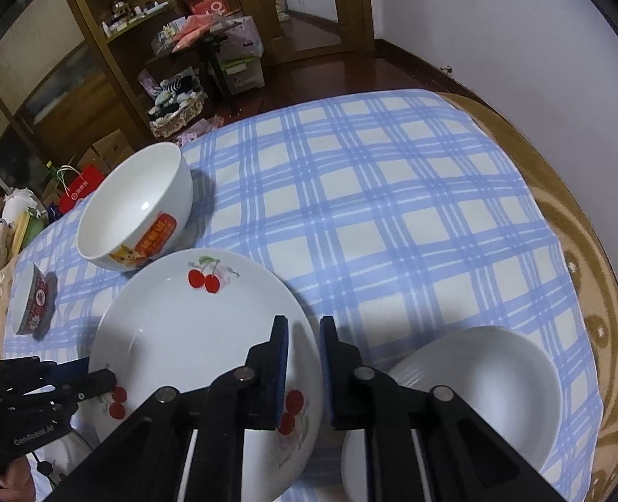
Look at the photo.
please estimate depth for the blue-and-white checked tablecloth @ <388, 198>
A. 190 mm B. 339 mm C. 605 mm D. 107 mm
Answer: A
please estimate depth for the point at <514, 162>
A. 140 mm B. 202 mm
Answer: B
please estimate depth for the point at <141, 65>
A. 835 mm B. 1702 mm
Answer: A
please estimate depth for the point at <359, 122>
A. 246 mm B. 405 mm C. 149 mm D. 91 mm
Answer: A
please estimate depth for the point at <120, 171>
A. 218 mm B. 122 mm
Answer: A
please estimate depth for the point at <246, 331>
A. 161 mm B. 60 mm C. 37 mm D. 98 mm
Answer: A
